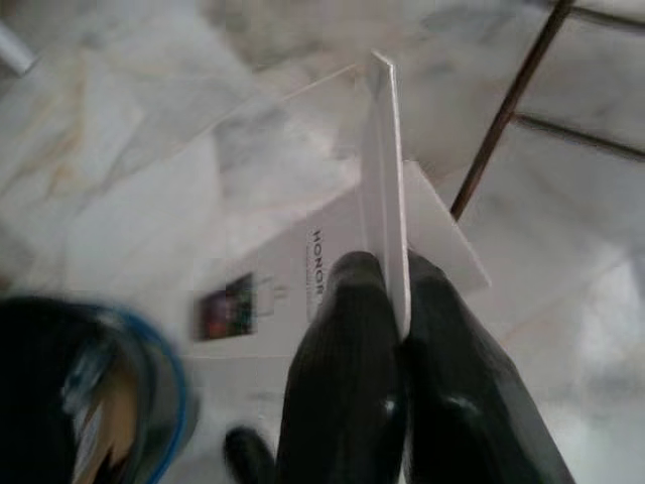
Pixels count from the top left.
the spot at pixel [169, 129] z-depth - 84.0 centimetres.
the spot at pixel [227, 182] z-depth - 80.9 centimetres.
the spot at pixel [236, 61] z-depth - 87.5 centimetres.
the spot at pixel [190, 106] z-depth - 85.1 centimetres.
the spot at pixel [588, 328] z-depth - 71.1 centimetres.
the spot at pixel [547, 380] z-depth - 67.4 centimetres.
